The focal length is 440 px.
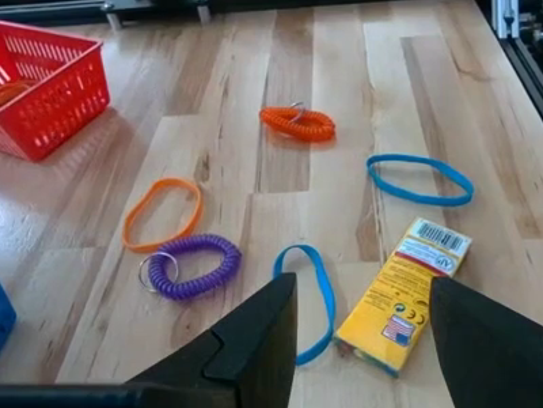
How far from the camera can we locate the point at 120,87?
44.8 cm

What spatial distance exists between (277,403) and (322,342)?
0.146 meters

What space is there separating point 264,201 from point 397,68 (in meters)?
0.199

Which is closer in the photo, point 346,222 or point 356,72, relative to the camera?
point 346,222

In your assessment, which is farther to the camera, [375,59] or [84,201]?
[375,59]

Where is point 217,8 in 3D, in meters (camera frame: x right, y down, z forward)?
(-0.061, -0.228, 0.535)

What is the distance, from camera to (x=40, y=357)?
25.2cm

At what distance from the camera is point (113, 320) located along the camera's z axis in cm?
26.1

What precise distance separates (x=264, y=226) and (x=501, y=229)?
0.152 m

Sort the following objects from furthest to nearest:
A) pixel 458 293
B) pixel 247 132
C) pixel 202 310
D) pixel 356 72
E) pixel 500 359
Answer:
pixel 356 72, pixel 247 132, pixel 202 310, pixel 458 293, pixel 500 359

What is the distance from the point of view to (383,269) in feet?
0.781

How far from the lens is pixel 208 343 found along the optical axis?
0.070 m

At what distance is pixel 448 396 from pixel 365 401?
40 millimetres

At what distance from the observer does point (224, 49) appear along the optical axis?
0.475 metres

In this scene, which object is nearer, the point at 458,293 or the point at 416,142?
the point at 458,293

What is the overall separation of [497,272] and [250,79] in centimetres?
28.6

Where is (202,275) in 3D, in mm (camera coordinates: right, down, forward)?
(-41, 43, 272)

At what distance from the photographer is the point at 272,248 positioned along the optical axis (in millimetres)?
279

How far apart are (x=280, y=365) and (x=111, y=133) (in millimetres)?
352

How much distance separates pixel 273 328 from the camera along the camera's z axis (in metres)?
0.076

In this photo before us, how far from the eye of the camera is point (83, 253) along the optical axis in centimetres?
30.1

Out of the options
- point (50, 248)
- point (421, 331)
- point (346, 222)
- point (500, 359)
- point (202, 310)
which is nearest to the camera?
point (500, 359)

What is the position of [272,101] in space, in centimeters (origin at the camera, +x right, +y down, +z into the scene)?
(0.2, -9.0, 39.5)
